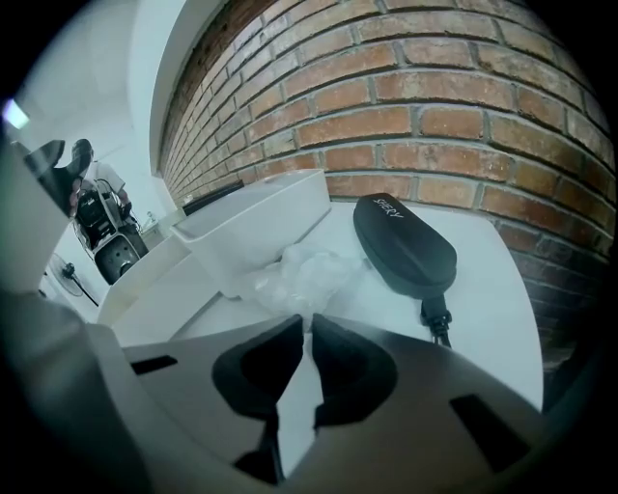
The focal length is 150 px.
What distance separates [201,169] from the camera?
0.621m

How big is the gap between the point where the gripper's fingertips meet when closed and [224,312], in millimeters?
98

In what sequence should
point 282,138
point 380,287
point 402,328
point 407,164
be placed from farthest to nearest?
1. point 282,138
2. point 407,164
3. point 380,287
4. point 402,328

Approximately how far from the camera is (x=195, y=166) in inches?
25.39

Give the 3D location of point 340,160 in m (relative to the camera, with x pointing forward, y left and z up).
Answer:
(0.271, -0.061, 0.172)

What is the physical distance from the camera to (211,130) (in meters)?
0.412

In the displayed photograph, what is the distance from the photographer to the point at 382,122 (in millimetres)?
187

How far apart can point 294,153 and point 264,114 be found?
0.137 meters

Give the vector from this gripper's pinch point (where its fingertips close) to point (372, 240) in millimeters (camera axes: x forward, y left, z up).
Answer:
(25, -65, 57)

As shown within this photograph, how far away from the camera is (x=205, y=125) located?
16.26 inches

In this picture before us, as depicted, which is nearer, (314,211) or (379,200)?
(379,200)

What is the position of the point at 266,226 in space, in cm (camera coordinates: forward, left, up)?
(16.7, 5.2, 2.2)

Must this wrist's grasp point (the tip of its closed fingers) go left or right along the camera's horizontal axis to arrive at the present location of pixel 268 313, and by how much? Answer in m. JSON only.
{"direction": "left", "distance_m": 0.034}

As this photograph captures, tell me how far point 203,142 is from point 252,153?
36.3cm

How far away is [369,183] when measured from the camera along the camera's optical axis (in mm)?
268

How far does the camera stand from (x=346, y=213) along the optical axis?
27.1 centimetres

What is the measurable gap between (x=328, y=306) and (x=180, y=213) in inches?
16.77

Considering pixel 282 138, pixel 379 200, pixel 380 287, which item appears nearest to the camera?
pixel 380 287

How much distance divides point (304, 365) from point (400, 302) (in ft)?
0.308

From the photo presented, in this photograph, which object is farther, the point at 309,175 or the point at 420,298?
the point at 309,175

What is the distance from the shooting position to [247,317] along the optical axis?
0.132 meters

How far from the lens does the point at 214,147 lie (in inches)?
18.03

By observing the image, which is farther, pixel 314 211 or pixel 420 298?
pixel 314 211

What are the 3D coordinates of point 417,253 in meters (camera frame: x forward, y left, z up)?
(0.090, -0.076, -0.006)

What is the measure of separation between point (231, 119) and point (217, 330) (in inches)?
21.60

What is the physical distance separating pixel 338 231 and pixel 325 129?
0.684 ft

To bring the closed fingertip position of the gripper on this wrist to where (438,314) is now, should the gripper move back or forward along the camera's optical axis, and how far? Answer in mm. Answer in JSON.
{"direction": "back", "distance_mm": 22}
